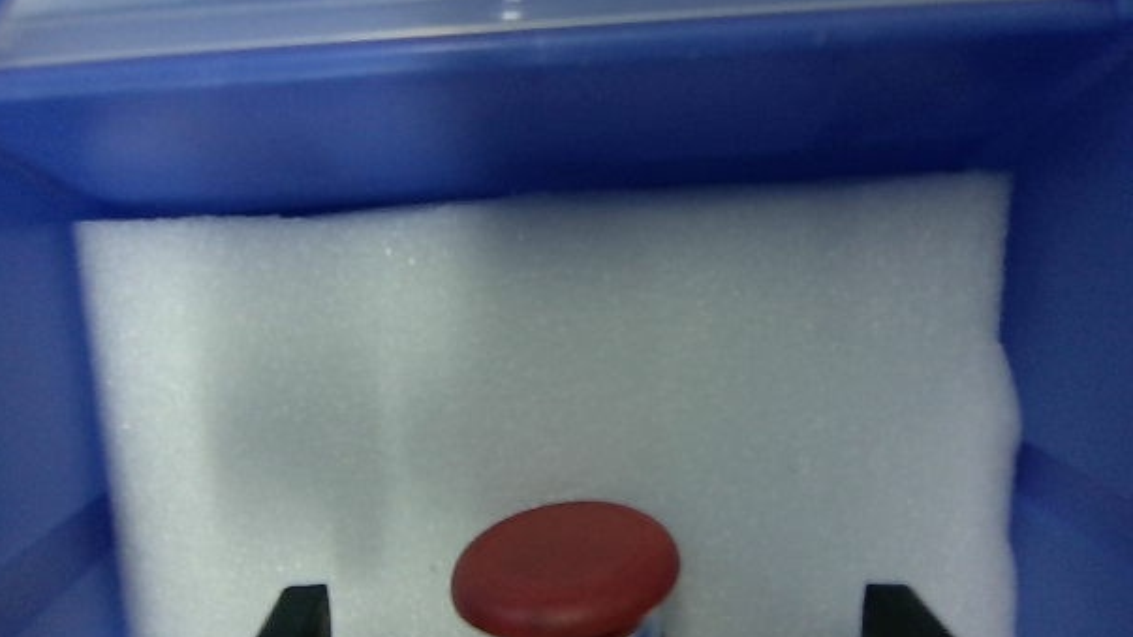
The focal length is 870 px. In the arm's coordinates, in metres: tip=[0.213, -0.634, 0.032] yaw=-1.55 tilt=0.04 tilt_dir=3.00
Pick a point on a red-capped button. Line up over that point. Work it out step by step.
Red-capped button: pixel (568, 574)
Where the gripper would land: (604, 600)
Error right in the picture ≈ -0.007 m
Error up in the picture ≈ 0.003 m
Picture right, in the arm's axes = (cos(yaw), sin(yaw)) = (cos(-1.55), sin(-1.55)) = (0.021, -1.000)
Picture up, in the arm's axes = (-sin(yaw), cos(yaw)) = (1.000, 0.021)
Move = error right × picture right + error up × picture up = -0.007 × (0.021, -1.000) + 0.003 × (1.000, 0.021) = (0.003, 0.007) m
New position = tip + move = (0.213, -0.634) + (0.003, 0.007) = (0.216, -0.627) m
Distance to move = √(0.003² + 0.007²) = 0.008 m
Lined up already (within 0.02 m)? 0.008 < 0.02, so yes
